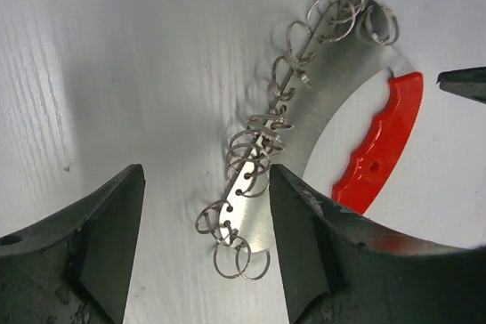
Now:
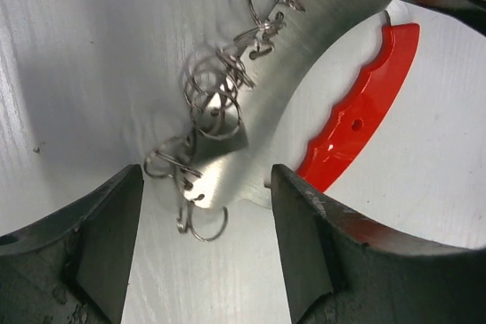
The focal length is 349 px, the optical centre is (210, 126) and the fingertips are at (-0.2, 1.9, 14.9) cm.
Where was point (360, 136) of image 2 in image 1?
[379, 177]
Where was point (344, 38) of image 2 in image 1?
[354, 93]
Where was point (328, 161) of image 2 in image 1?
[352, 202]
